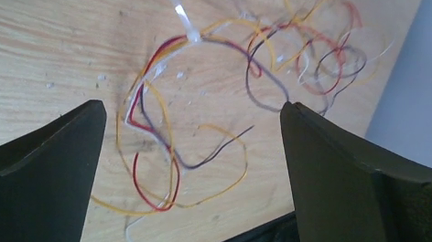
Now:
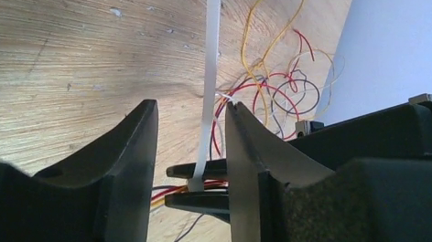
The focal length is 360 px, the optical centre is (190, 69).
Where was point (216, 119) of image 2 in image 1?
[254, 57]
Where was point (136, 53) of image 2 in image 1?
out of view
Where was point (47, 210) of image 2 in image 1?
on the gripper
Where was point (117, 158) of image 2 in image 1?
on the gripper
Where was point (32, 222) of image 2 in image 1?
on the gripper
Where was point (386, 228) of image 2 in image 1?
on the gripper
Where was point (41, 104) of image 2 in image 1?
out of view
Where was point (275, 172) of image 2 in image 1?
on the gripper
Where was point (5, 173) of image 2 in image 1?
on the gripper
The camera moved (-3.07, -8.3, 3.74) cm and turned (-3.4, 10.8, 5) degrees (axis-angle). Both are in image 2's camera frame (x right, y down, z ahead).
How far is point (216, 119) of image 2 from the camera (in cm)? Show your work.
Same point in image 1: (254, 57)
Lens distortion: small
Corrected for the turn = (254, 57) rotated by (3.4, -10.8, -5) degrees = (183, 33)
Disparity in y = 33 - 119 = -86 px
Pixels from centre = 33 - 69 = -36 px
Depth = (focal length * move down - pixels from centre * move ahead) / disparity = (360 * (-8.3) - (-36) * 3.74) / (-86) = (-2988 - (-134.64)) / (-86) = -2853.36 / (-86) = 33.2 cm
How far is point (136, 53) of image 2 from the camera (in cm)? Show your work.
Same point in image 1: out of view, so can't triangulate
Estimated depth ~ 20.1 cm
